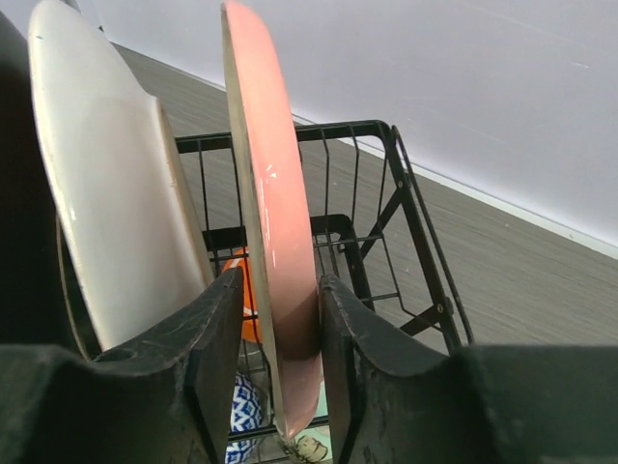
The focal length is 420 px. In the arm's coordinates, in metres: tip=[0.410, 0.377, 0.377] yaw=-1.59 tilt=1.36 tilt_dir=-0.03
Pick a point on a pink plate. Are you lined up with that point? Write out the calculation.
Pink plate: at (271, 193)
Going straight down, the gripper lands at: (278, 280)
Error right in the picture ≈ -0.003 m
Error up in the picture ≈ 0.012 m
Picture right, in the arm's axes = (cos(yaw), sin(yaw)) = (cos(-1.59), sin(-1.59)) = (-0.019, -1.000)
Picture up, in the arm's axes = (-sin(yaw), cos(yaw)) = (1.000, -0.019)
Move = error right × picture right + error up × picture up = -0.003 × (-0.019, -1.000) + 0.012 × (1.000, -0.019) = (0.012, 0.003) m
Goal = tip + move = (0.410, 0.377) + (0.012, 0.003) = (0.422, 0.380) m
Distance to move = √(0.012² + 0.003²) = 0.012 m
Lined up (within 0.02 m)? 0.012 < 0.02, so yes
